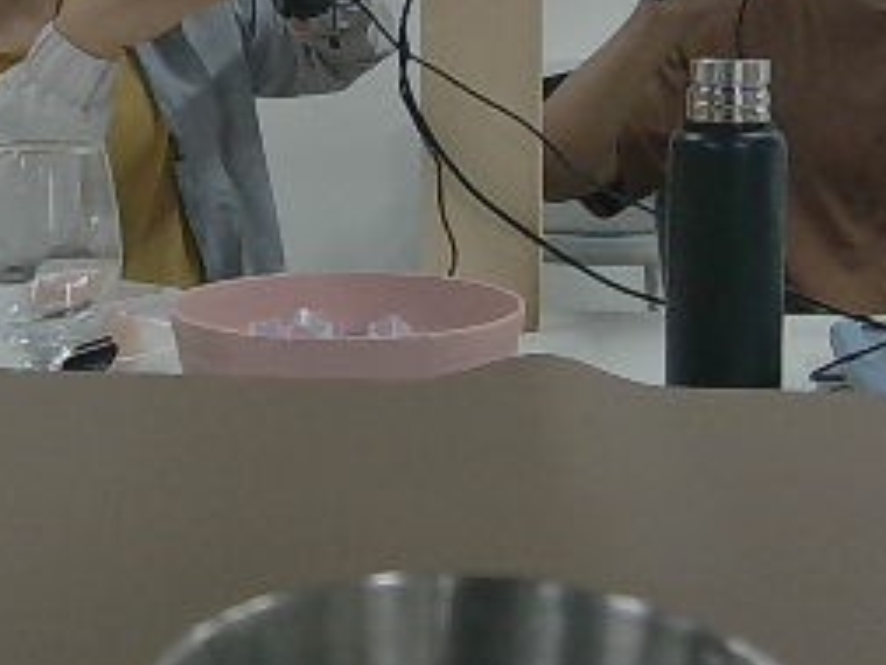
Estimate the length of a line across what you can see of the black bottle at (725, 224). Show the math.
True size ~ 7.0 cm
Edges: (663, 224), (782, 224)
Size in pixels = 782 - 663 = 119 px
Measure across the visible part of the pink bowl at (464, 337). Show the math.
True size ~ 18.0 cm
Edges: (173, 325), (520, 325)
Size in pixels = 520 - 173 = 347 px
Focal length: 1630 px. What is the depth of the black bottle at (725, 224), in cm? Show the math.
Depth = focal length * true size / size in pixels = 1630 * 7.0 / 119 = 95.9 cm
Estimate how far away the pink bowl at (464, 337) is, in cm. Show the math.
Depth = focal length * true size / size in pixels = 1630 * 18.0 / 347 = 84.6 cm
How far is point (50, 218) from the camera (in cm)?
79.0
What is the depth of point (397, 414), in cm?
63.7
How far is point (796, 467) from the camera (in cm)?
56.5
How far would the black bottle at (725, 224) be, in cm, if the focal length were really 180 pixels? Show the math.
Depth = focal length * true size / size in pixels = 180 * 7.0 / 119 = 10.6 cm
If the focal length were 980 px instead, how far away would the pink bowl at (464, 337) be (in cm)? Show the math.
Depth = focal length * true size / size in pixels = 980 * 18.0 / 347 = 50.8 cm
